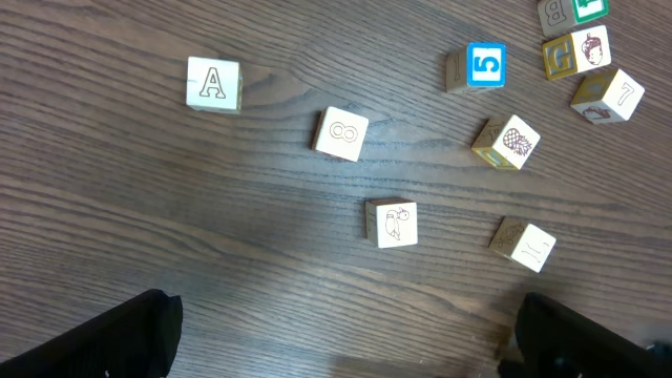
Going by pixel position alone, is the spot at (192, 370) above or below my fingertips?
below
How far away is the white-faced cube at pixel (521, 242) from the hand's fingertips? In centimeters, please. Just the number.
21.7
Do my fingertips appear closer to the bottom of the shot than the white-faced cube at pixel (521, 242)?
yes
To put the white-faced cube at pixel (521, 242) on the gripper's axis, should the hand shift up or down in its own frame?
down
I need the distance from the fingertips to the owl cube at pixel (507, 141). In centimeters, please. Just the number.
21.2
